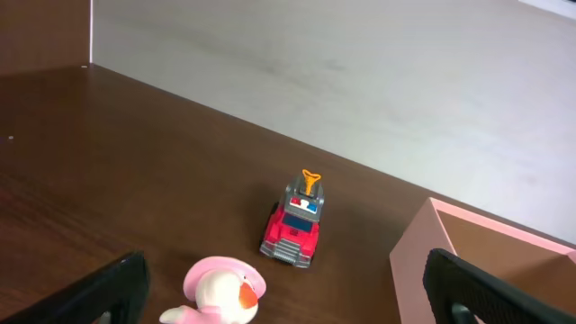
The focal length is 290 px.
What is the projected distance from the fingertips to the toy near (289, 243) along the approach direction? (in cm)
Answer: It's 16.8 centimetres.
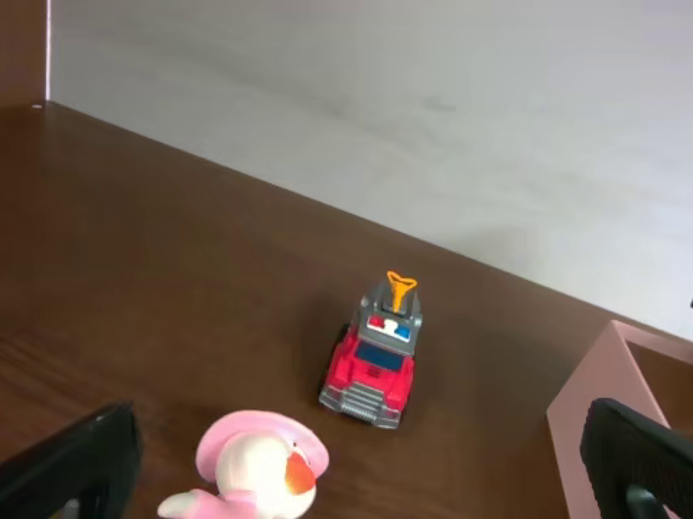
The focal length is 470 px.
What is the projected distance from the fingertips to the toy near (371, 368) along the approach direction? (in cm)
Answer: It's 17.8 centimetres.
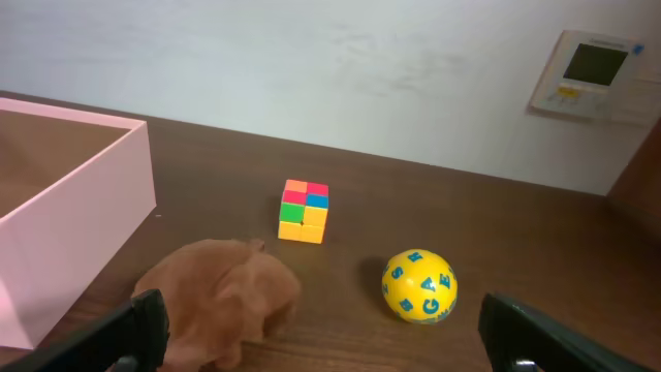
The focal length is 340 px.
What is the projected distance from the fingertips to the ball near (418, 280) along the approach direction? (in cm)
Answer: It's 14.5 centimetres.
